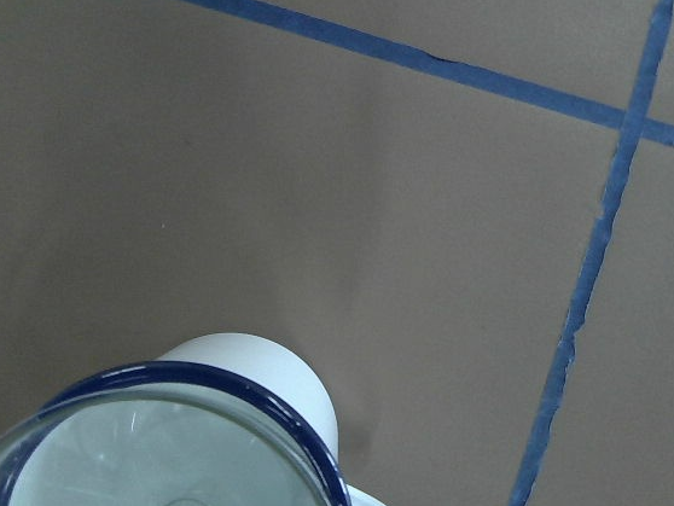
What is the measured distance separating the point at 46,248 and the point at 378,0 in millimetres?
189

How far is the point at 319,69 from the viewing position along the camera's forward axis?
258 mm

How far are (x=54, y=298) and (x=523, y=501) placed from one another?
23.8 cm

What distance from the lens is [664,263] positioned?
0.257 m

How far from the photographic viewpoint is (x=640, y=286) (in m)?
0.258

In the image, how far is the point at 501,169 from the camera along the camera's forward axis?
0.845 feet

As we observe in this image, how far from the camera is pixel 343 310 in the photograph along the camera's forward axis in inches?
10.24

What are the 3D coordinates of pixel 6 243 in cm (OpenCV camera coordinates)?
(-15.1, -0.4, 26.0)

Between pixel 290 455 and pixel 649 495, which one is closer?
pixel 290 455

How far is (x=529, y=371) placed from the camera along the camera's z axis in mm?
260

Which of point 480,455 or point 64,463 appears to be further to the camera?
point 480,455

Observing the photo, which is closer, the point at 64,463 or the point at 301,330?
the point at 64,463

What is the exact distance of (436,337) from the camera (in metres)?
0.260

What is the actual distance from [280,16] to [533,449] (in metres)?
0.233

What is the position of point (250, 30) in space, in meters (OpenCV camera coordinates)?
(-0.039, -0.101, 0.258)

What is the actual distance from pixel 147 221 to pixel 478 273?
0.154 meters

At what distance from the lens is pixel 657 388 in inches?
10.20

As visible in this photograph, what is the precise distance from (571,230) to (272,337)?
148 mm

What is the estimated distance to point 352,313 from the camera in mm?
260

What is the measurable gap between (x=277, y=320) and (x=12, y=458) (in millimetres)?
117

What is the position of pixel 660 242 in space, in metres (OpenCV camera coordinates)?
(0.151, -0.005, 0.257)
